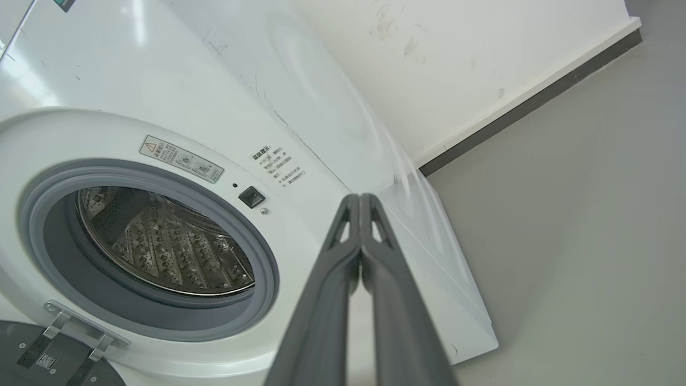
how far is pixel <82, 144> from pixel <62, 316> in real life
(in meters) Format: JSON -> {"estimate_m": 0.337}
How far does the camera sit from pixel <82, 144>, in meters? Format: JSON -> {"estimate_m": 0.322}
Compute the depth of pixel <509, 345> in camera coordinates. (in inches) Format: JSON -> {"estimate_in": 20.1}
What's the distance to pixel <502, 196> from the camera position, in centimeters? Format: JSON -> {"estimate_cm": 73.4}
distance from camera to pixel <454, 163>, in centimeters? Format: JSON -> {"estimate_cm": 96.2}
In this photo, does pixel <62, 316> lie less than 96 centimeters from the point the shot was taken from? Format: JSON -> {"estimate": true}
